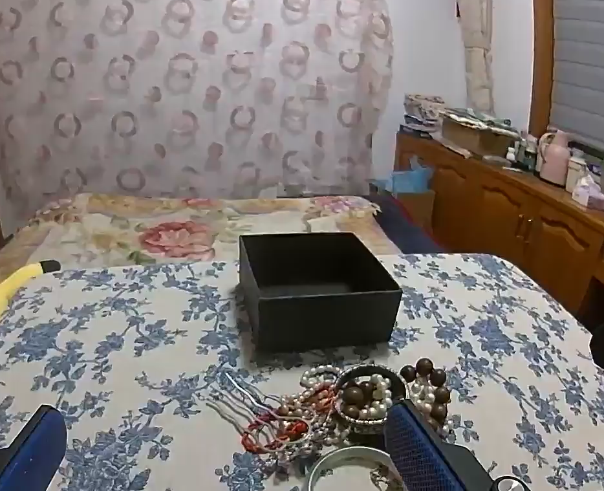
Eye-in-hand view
Input: The cluttered wooden sideboard at pixel (538,204) — depth?
Output: 4.6 ft
Input: how far away is the cluttered wooden sideboard at pixel (538,204) from the floral cover at pixel (189,227)
Output: 4.5 ft
Input: Distance of the surface at (231,77) from camera < 10 ft? Return a boolean.
Output: True
Input: how much deeper in the frame is the surface at (233,33) than the floral cover at pixel (189,227)
Output: 2.0 ft
Input: Please tell me whether the surface at (109,32) or the surface at (540,354) is farther from the camera.
Output: The surface at (109,32)
Input: what depth is the surface at (145,125) at
Output: 6.5 ft
Input: Could you estimate how far the surface at (214,409) is from the camera?
Output: 0.9 ft
